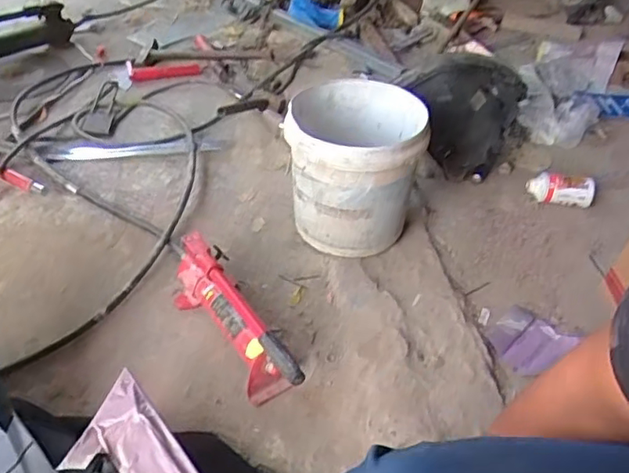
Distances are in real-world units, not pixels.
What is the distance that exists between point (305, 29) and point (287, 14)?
2.82 inches

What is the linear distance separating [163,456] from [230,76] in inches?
48.09

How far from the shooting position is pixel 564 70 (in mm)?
1659

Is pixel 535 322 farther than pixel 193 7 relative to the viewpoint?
No

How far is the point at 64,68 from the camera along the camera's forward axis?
179.1cm

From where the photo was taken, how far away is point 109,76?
167.9cm

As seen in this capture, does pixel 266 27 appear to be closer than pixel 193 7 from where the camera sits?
Yes

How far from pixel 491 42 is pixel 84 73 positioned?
1.313m

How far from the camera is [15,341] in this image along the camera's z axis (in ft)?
3.294

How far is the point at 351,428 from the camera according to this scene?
2.920ft

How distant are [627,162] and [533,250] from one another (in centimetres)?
43.9

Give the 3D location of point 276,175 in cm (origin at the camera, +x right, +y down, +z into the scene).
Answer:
(-8.9, -14.2, 136.2)

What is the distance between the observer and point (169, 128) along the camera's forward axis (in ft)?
4.917

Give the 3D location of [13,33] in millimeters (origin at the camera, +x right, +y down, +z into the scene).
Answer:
(-916, -619, 1778)

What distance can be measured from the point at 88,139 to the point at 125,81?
0.303m

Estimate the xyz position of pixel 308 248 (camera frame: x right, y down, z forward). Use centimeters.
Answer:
(-1.2, 2.5, 118.4)

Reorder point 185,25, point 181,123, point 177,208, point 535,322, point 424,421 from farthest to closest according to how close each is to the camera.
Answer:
point 185,25
point 181,123
point 177,208
point 535,322
point 424,421

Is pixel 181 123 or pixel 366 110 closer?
pixel 366 110

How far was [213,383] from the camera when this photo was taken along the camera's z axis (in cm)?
96.5

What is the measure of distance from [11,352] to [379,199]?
0.687m

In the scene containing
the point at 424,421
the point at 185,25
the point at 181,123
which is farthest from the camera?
the point at 185,25

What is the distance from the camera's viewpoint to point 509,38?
2.017 metres

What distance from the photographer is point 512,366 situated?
39.47 inches
